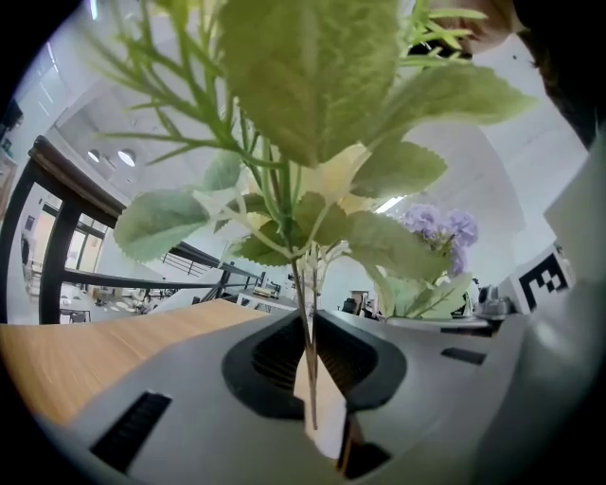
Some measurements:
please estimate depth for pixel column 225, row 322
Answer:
49.1 cm from the camera.
